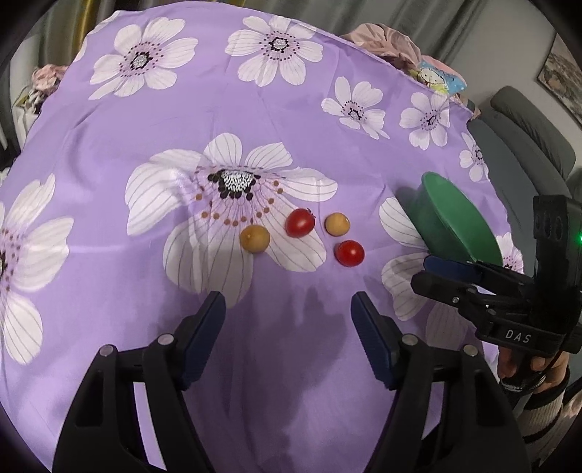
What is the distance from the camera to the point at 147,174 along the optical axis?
0.17m

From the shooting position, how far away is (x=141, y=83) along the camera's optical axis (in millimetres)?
302

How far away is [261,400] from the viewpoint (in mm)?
127

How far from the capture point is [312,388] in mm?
143

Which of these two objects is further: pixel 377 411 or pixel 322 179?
pixel 322 179

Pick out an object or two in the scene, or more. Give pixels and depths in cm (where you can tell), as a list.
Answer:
- cloth-covered table [182, 91]: 33.5 cm
- grey sofa [527, 138]

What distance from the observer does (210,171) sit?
0.660 ft

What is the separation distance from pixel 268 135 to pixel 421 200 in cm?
24.7

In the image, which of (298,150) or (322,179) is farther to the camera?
(298,150)

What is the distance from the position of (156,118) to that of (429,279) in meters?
0.40

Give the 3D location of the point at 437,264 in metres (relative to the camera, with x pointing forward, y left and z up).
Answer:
(0.176, -0.136, -0.025)

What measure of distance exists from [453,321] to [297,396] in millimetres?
195

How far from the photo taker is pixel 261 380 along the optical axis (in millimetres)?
137

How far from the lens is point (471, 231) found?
32.7 centimetres

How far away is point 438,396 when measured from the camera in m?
0.15

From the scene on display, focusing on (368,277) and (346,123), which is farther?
(346,123)

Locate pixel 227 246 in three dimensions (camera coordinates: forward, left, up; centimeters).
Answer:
(19.6, 5.8, -0.7)

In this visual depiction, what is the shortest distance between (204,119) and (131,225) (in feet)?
0.74
